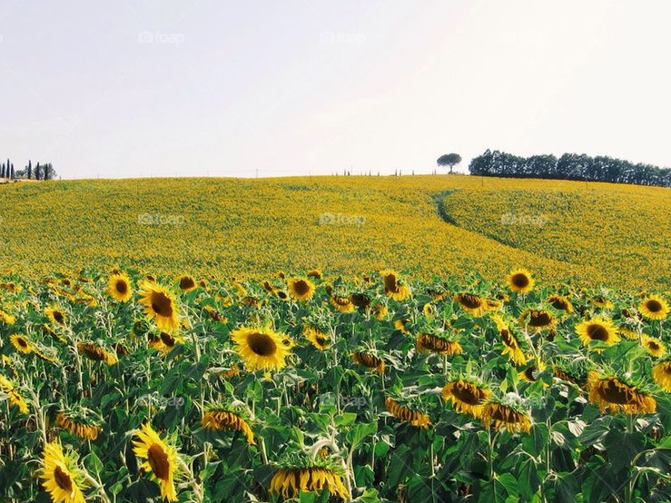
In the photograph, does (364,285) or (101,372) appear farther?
(364,285)

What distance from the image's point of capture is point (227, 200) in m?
55.5

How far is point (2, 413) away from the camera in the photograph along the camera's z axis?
4874mm

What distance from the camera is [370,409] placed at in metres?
3.49

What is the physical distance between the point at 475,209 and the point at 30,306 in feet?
164

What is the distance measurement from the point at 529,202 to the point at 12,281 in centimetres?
5096

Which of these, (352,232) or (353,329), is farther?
(352,232)

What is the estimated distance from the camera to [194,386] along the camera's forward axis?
14.6 ft

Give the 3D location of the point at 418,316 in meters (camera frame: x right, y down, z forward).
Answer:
(0.82, 0.65, 5.31)

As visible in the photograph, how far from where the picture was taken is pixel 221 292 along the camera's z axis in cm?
946

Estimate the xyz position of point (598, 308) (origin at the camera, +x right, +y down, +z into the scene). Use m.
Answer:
(4.07, 0.88, 8.36)

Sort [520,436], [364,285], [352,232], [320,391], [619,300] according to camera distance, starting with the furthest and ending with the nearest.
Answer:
[352,232]
[619,300]
[364,285]
[320,391]
[520,436]

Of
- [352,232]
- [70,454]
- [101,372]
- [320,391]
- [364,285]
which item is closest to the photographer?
[70,454]

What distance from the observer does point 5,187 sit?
63.6 meters

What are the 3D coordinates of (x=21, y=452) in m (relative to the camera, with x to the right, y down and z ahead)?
(-2.30, 1.48, 3.83)

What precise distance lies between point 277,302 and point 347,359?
12.1 feet

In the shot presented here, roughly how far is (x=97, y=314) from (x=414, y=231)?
133ft

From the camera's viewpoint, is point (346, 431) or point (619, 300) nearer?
point (346, 431)

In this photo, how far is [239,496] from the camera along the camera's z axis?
2.90 metres

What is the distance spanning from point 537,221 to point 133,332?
48.0 meters

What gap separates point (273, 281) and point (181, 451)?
6131 millimetres

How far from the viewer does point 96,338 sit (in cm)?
539

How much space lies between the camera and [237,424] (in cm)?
283
